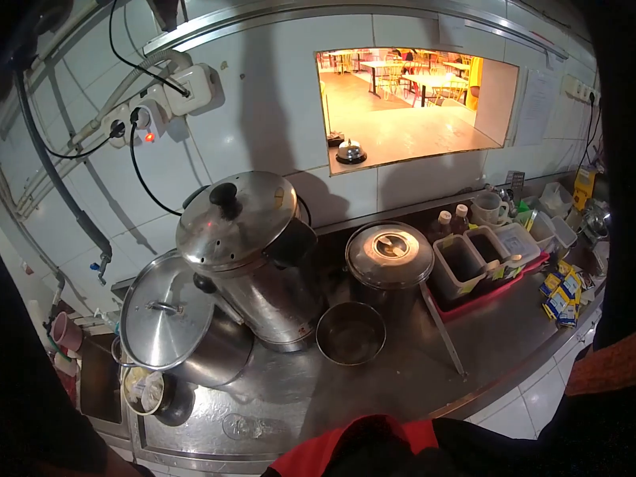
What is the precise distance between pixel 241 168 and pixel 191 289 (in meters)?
0.300

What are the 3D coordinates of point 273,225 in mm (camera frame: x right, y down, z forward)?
(-65, -19, 358)

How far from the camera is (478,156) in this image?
0.619 m

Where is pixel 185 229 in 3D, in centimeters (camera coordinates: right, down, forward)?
(-24.2, -1.6, 39.9)

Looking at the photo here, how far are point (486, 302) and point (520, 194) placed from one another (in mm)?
450

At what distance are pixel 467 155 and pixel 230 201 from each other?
0.663m

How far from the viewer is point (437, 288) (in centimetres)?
60.7

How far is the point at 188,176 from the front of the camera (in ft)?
1.611

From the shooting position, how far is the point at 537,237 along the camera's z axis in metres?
0.634

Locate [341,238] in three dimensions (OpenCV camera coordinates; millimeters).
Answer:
(74, 1, 775)

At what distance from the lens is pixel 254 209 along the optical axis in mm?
481

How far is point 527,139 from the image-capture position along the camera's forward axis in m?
0.579

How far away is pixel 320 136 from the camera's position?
1.648 feet

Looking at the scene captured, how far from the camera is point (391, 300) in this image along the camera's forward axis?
1.939 ft

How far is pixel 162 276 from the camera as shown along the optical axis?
527 millimetres
